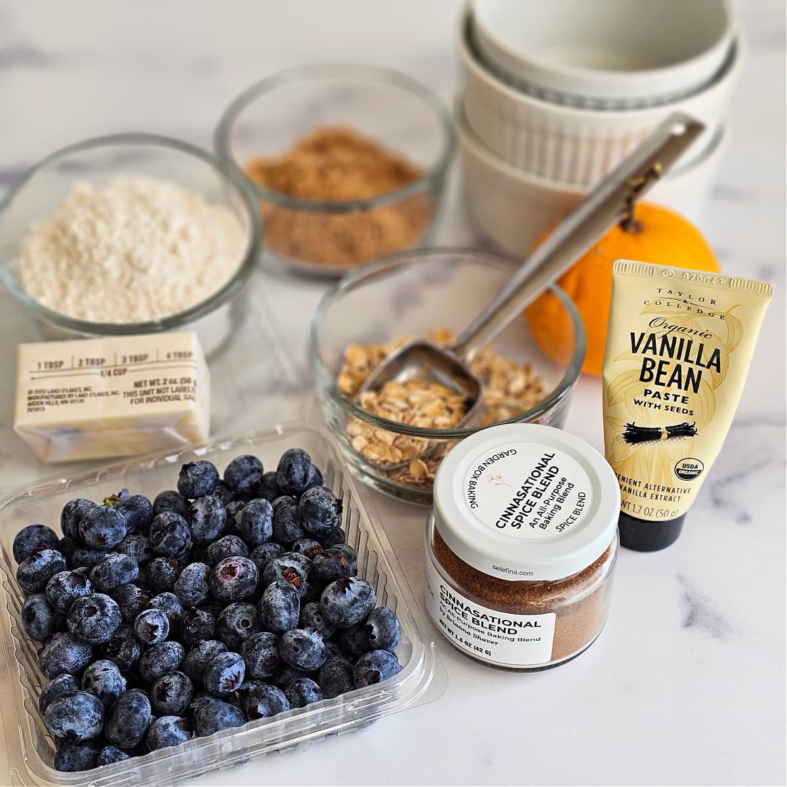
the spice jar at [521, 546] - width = 0.055 metres
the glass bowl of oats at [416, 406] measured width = 0.096 metres
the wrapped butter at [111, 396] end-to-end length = 0.064 metres
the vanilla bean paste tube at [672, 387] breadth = 0.041 metres
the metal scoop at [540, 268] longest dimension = 0.152 metres
